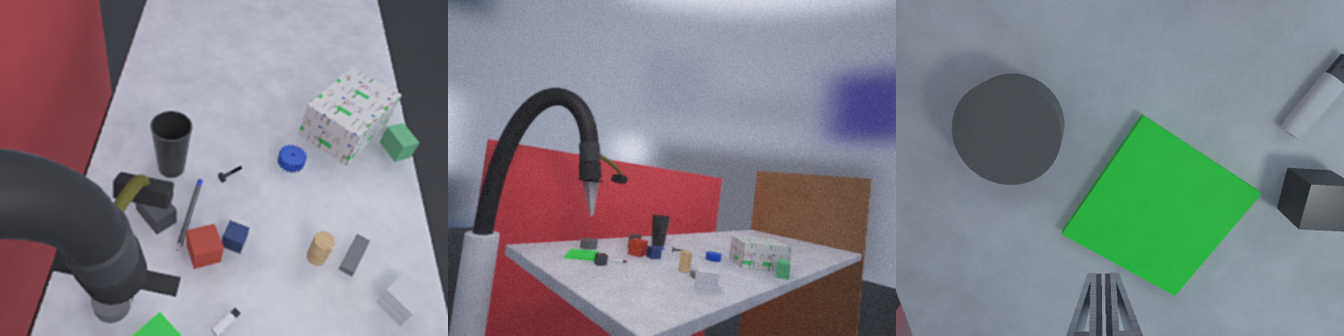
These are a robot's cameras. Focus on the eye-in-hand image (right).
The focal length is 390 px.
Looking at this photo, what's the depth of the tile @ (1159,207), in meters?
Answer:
0.234
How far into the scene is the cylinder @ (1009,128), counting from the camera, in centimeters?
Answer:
19.2
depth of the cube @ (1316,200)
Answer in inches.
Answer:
8.5
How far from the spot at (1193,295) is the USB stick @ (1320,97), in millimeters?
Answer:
145
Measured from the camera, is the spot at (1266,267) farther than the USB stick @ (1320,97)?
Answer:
Yep
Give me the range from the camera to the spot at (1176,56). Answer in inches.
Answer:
8.3
